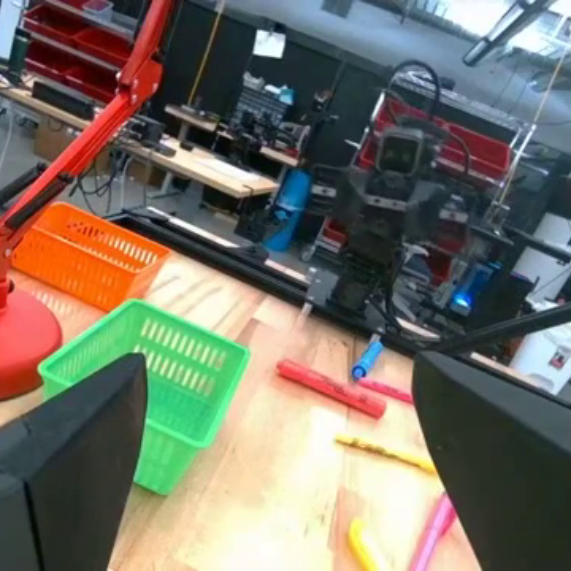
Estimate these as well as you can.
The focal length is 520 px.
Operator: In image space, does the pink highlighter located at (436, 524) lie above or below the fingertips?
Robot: Below
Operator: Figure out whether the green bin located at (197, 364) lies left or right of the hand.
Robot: Left
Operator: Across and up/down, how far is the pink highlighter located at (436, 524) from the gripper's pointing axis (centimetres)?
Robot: Right 14.6 cm, then down 25.7 cm
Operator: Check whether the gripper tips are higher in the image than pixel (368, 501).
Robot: Yes
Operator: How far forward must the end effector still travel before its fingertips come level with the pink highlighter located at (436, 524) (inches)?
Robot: 8.7 in
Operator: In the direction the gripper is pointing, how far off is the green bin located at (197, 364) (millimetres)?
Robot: 296 mm
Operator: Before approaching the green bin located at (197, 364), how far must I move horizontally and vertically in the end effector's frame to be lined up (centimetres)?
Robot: Left 4.7 cm, then down 15.4 cm
